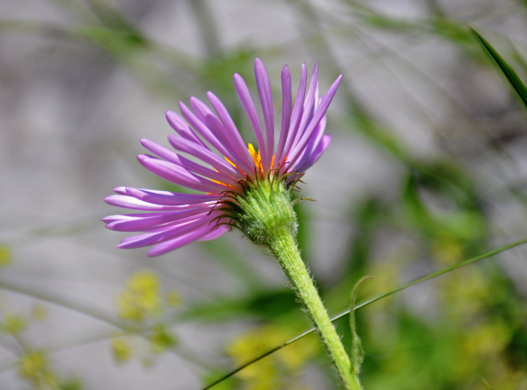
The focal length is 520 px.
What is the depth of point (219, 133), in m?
0.065
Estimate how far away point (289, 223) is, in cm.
6.8
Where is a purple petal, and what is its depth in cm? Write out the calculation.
Location: (146, 205)
Edge pixels: (104, 200), (218, 198)
Size in pixels = √((218 − 104)² + (200 − 198)²) = 114 px
Real size ≈ 1.5 cm
Depth = focal length × real size ÷ size in pixels = 520 × 1.5 ÷ 114 = 6.8 cm
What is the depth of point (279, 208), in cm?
6.9
